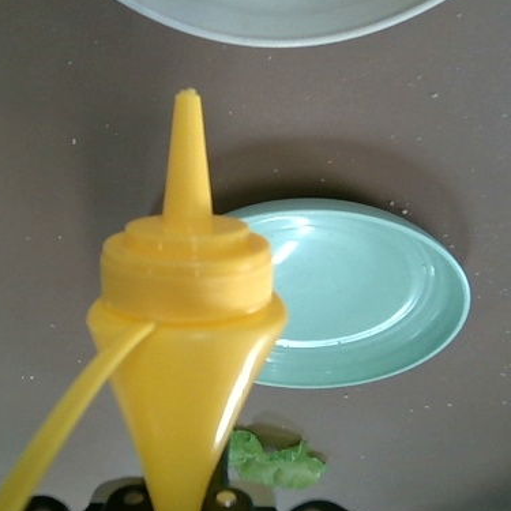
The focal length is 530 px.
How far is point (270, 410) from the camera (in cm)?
52.2
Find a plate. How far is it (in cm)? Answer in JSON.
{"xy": [374, 293], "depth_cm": 34.7}
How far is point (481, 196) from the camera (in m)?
0.278
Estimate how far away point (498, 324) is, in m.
0.375
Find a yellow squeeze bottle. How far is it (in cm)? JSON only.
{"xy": [187, 269], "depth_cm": 10.7}
